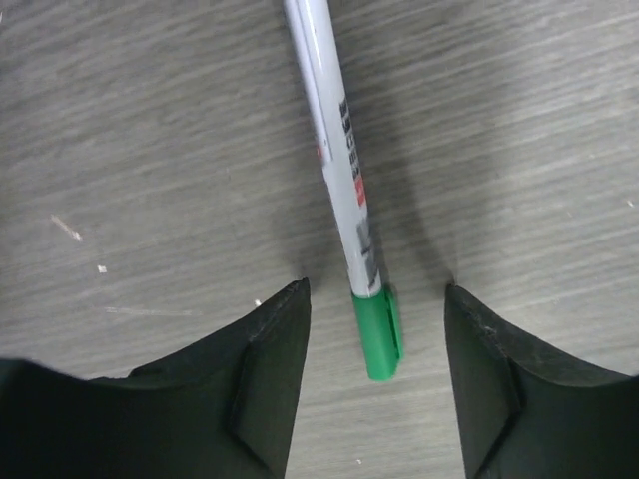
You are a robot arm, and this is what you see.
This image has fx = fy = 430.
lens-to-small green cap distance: 146 millimeters.
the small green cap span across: 15 millimeters.
